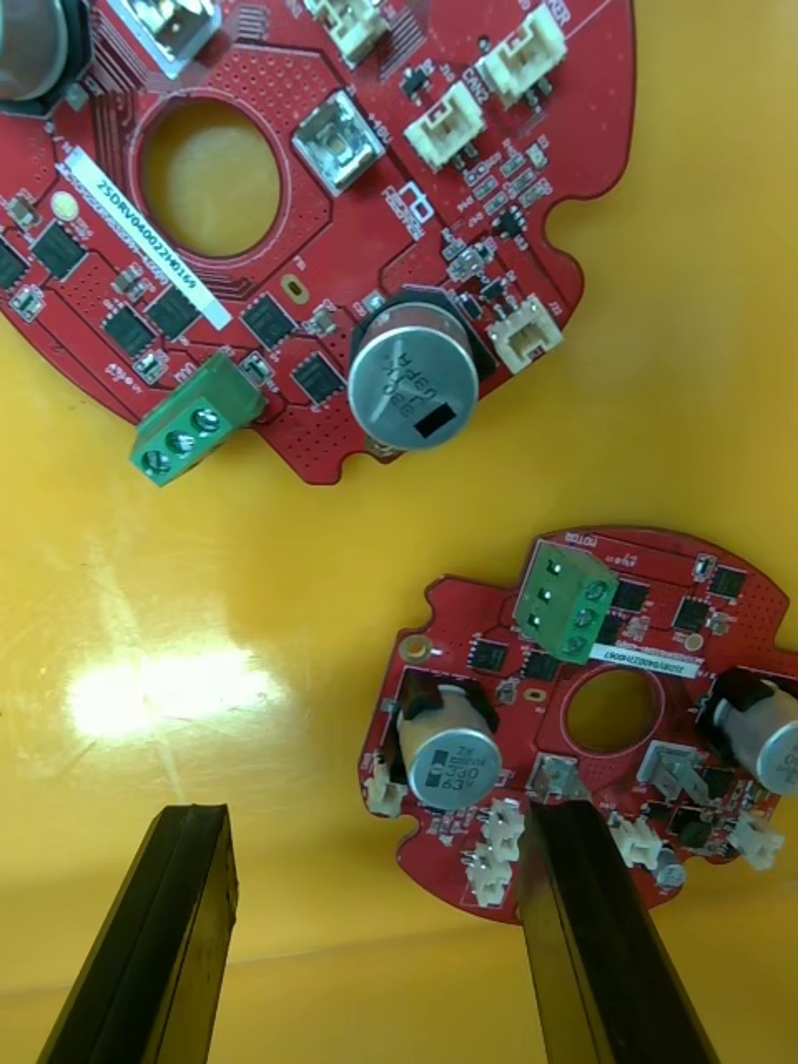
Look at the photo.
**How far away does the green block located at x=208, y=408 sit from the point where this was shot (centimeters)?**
Close to 8.5 cm.

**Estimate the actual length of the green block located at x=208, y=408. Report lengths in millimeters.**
It measures roughly 20 mm.

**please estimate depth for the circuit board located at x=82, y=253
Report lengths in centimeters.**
Maybe 9.0 cm.

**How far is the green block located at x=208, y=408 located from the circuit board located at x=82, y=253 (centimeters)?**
The distance is about 3.0 cm.

